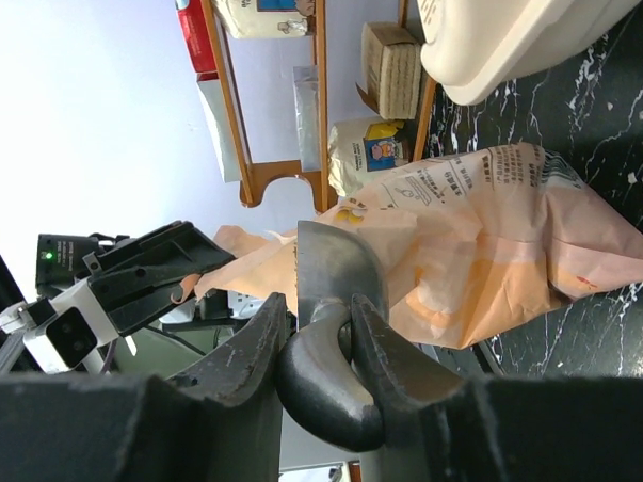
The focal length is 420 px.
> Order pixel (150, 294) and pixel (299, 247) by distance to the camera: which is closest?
It's pixel (299, 247).
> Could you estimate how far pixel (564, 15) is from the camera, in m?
I'd estimate 0.204 metres.
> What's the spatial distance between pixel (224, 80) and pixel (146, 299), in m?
They're about 0.350 metres apart.
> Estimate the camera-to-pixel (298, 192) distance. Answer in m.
0.968 metres from the camera.
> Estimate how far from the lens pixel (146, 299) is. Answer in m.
0.361 metres.
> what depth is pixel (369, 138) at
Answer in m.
0.642 metres from the camera.
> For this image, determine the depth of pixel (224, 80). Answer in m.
The camera is 0.580 metres from pixel (224, 80).
